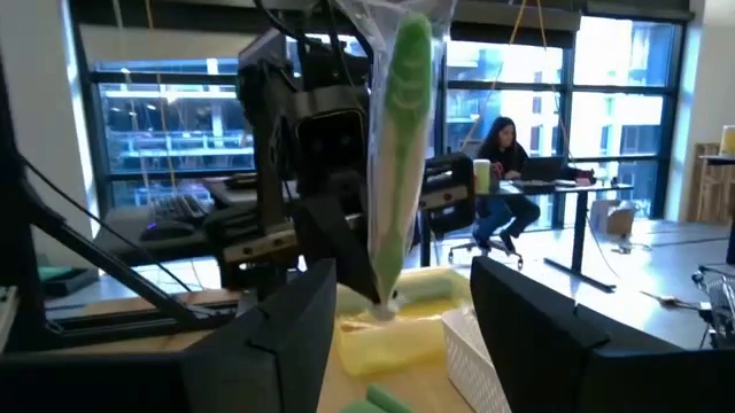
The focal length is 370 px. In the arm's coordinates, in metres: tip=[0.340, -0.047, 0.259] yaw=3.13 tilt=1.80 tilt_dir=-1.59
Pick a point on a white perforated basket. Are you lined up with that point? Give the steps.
White perforated basket: pixel (473, 376)
Going straight down, the gripper lands at: (410, 269)
Gap right in the picture ≈ 0.094 m
Gap up in the picture ≈ 0.277 m (as if seen from straight overhead; perspective puts the point's pixel below the landing spot)
Picture right, in the arm's axes = (cos(yaw), sin(yaw)) = (cos(3.13), sin(3.13)) = (-1.000, 0.012)
Picture up, in the arm's axes = (-sin(yaw), cos(yaw)) = (-0.012, -1.000)
Move = gap right · picture right + gap up · picture up = 0.094 · (-1.000, 0.012) + 0.277 · (-0.012, -1.000) = (-0.097, -0.276) m
New position = tip + move = (0.340, -0.047) + (-0.097, -0.276) = (0.243, -0.323) m
Distance to move = √((-0.097)² + (-0.276)²) = 0.293 m
Lined up (within 0.02 m)? 0.293 ≥ 0.02, so no
